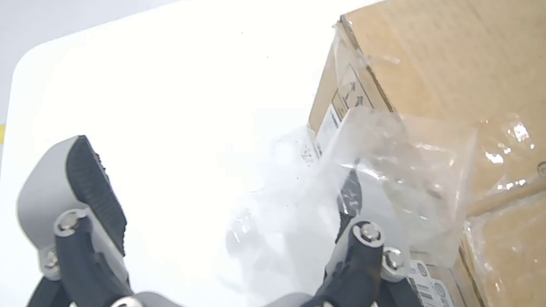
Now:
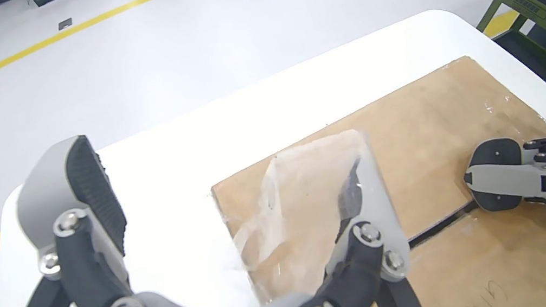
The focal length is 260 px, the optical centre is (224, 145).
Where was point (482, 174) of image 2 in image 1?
out of view
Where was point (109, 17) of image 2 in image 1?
out of view
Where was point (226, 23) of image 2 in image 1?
out of view
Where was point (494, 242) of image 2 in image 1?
out of view
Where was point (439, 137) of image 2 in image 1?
out of view
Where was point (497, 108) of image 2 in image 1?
out of view
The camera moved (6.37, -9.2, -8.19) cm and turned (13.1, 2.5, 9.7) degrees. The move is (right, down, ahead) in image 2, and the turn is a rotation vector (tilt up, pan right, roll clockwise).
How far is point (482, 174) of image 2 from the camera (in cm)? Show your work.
Same point in image 1: out of view, so can't triangulate
Depth ≈ 19.2 cm
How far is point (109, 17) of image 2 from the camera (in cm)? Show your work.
Same point in image 1: out of view, so can't triangulate
Depth ≈ 188.8 cm
